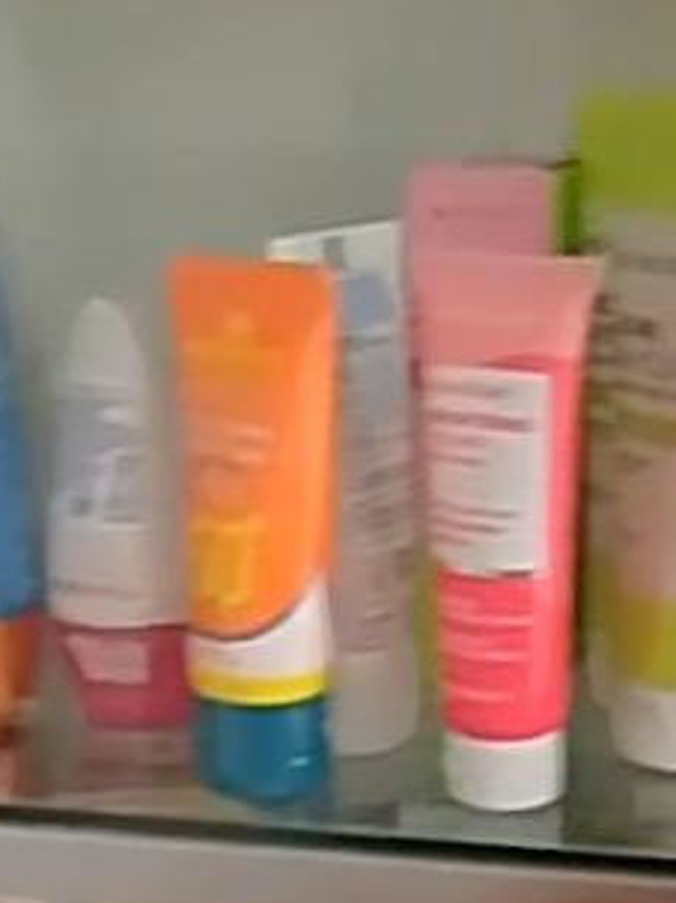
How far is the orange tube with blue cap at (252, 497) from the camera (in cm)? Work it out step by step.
Edges: (252, 258), (252, 804)
Real size ≈ 13.1 cm
Apparent size = 804 − 258 = 546 px
Focal length ≈ 1970 px
Depth = focal length × real size / apparent size = 1970 × 13.1 / 546 = 47.3 cm
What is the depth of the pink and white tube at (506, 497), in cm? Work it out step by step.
Edges: (510, 253), (471, 809)
Real size ≈ 12.9 cm
Apparent size = √((510 − 471)² + (809 − 253)²) = 557 px
Depth = focal length × real size / apparent size = 1970 × 12.9 / 557 = 45.6 cm
